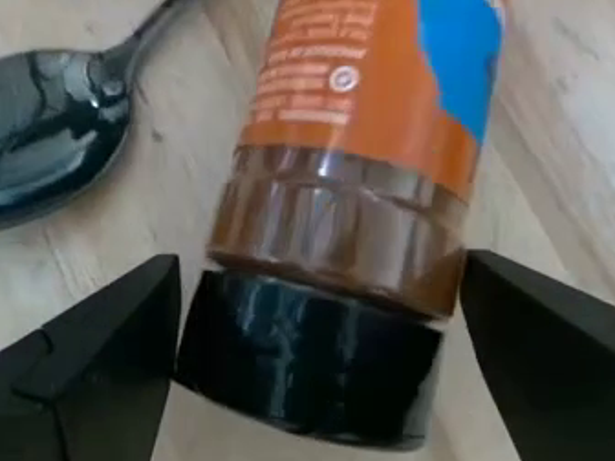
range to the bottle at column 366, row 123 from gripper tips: 3 centimetres.
